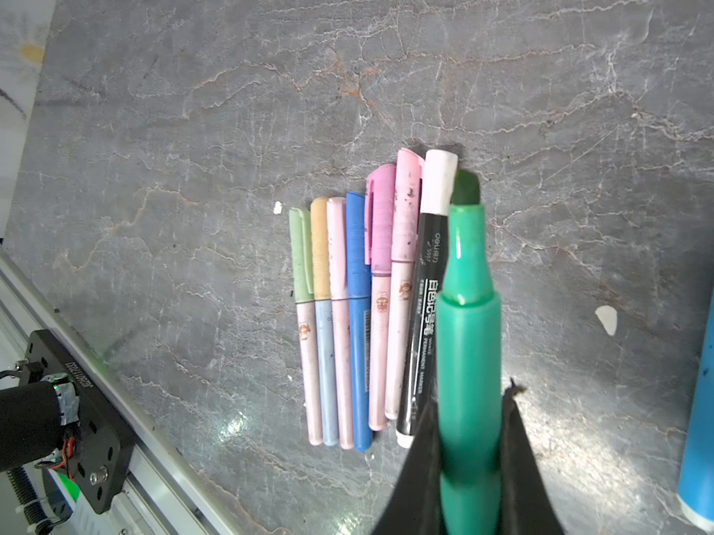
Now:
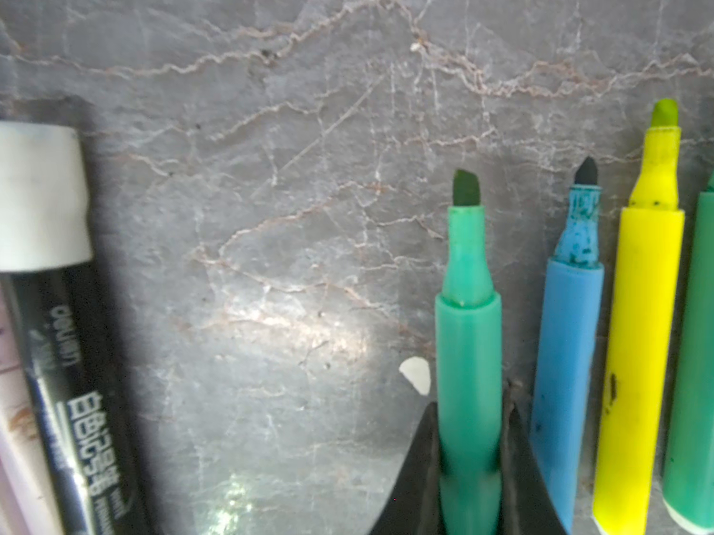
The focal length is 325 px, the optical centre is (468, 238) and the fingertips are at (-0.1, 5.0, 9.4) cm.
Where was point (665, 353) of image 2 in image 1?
out of view
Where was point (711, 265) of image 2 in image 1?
out of view
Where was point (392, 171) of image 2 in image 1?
[609, 184]
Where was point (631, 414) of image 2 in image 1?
out of view
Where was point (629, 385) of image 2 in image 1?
out of view
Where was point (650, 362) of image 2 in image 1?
out of view
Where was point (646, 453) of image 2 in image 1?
out of view
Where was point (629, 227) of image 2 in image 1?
out of view
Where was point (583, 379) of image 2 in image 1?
out of view
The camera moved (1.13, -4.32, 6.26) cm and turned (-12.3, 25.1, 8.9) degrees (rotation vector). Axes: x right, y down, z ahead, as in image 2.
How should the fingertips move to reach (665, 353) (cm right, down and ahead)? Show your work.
In image 1: out of view, so can't triangulate
Depth ≈ 8.8 cm
Right of the camera ≈ 5.3 cm
Down from the camera ≈ 2.9 cm
From the fingertips = (right, down, depth) - fingertips = (5.3, 2.9, 8.8) - (-0.1, 5.0, 9.4) = (5.4, -2.1, -0.6) cm
Between the fingers? no
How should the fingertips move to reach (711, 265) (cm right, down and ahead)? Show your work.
In image 1: out of view, so can't triangulate
Depth ≈ 8.6 cm
Right of the camera = (x - centre x) * depth / focal length = (711 - 468) * 8.6 / 325 = 6.4 cm
Down from the camera = (y - centre y) * depth / focal length = (265 - 238) * 8.6 / 325 = 0.7 cm
From the fingertips = (right, down, depth) - fingertips = (6.4, 0.7, 8.6) - (-0.1, 5.0, 9.4) = (6.5, -4.3, -0.8) cm
Between the fingers? no
